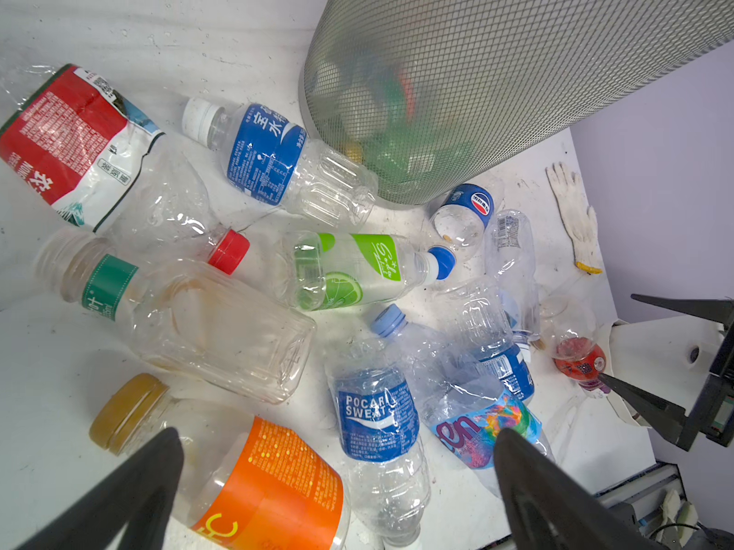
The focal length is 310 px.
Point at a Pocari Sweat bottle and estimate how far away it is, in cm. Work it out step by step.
Pixel: (390, 491)
Endpoints: (349, 457), (421, 444)
Apparent span = sqrt((421 - 349)**2 + (457 - 444)**2) = 73 px
Physical span ~ 5.8 cm
Distance from the camera = focal length * physical span / apparent span = 310 * 5.8 / 73 = 24.6 cm
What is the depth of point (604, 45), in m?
0.163
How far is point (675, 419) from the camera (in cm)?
30.6
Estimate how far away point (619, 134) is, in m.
0.676
